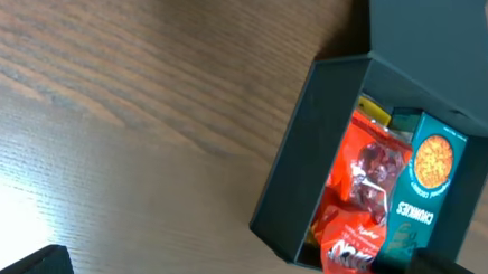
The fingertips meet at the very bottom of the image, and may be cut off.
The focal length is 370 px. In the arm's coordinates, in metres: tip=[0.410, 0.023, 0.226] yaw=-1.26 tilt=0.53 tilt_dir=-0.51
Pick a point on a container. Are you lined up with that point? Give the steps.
Container: pixel (291, 160)
Where the gripper would land: (126, 147)
Error right in the image ≈ 0.148 m
Error up in the image ≈ -0.015 m
Image right, in the arm's axes = (cos(yaw), sin(yaw)) = (cos(-1.26), sin(-1.26)) = (0.306, -0.952)
Image up, in the arm's axes = (-sin(yaw), cos(yaw)) = (0.952, 0.306)
Move = error right × image right + error up × image up = 0.148 × (0.306, -0.952) + (-0.015) × (0.952, 0.306) = (0.031, -0.145) m
New position = tip + move = (0.410, 0.023) + (0.031, -0.145) = (0.441, -0.122) m
Distance to move = √(0.031² + (-0.145)²) = 0.148 m
Lined up (within 0.02 m)? 0.148 ≥ 0.02, so no
